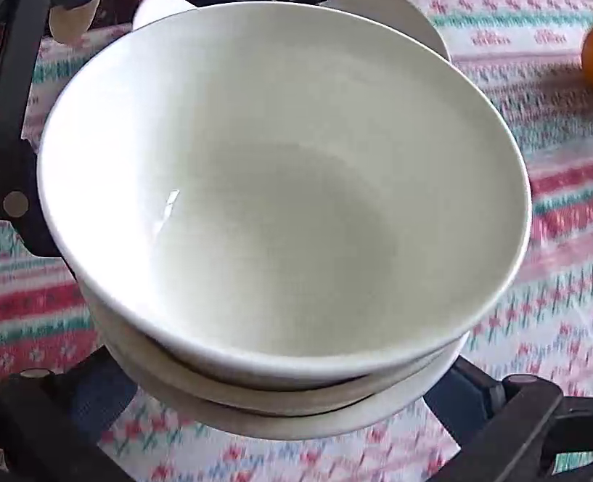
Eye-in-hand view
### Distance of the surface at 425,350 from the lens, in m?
0.089

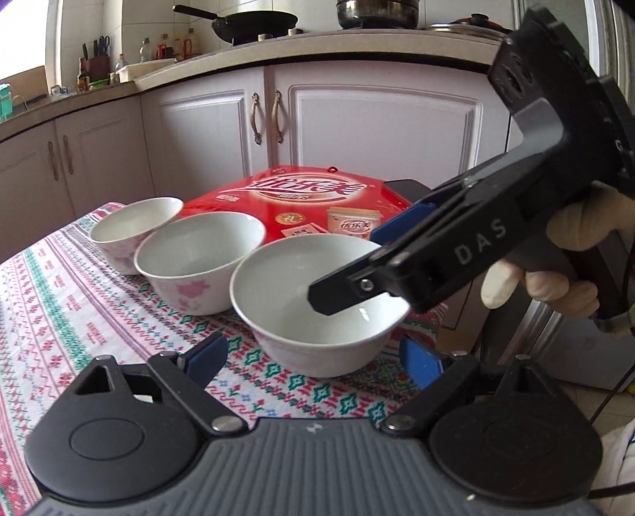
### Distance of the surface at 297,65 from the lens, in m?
0.604

